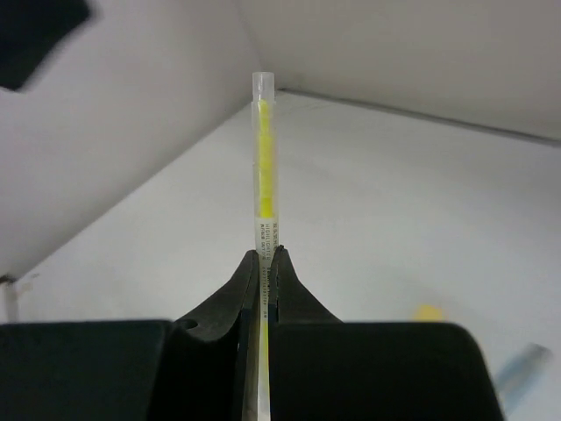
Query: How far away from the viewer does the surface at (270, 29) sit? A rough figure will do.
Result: 0.70 meters
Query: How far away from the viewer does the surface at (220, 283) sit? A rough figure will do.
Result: 0.47 meters
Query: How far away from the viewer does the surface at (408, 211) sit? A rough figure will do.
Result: 0.44 meters
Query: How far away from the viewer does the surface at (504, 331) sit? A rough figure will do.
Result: 0.31 meters
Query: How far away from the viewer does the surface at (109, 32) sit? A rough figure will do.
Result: 0.66 meters
